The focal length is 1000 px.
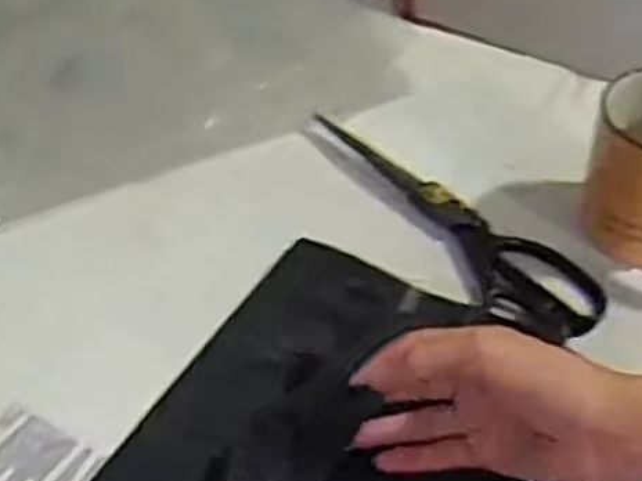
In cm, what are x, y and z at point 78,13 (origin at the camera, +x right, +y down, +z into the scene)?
(-19.1, -17.9, 80.6)

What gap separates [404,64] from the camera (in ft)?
2.37

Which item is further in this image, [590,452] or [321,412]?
[321,412]

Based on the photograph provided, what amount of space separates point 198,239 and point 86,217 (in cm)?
7.5

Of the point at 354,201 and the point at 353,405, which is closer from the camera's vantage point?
the point at 353,405

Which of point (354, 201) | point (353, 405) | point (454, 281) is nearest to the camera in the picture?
point (353, 405)

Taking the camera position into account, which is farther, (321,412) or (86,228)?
(86,228)

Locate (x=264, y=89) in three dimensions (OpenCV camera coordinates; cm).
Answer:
(-3.9, -10.6, 70.6)

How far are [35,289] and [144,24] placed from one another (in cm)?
30.1

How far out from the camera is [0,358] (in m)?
0.59

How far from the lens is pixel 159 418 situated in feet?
1.80

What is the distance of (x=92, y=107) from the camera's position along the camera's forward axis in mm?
777

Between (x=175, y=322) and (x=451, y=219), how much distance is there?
0.605ft

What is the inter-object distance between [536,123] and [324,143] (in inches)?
5.92

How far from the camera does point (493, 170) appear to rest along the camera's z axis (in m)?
0.71

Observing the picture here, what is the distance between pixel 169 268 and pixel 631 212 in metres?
0.28

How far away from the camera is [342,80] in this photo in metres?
0.72

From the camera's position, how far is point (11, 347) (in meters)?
0.59

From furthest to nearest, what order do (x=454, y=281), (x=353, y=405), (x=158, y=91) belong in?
(x=158, y=91)
(x=454, y=281)
(x=353, y=405)

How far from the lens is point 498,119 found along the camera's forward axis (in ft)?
2.31

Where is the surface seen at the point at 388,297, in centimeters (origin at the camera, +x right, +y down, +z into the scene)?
(3.9, 3.4, 58.4)

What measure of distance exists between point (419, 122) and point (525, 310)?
0.18 meters

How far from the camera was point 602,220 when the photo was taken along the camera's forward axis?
59.1 cm
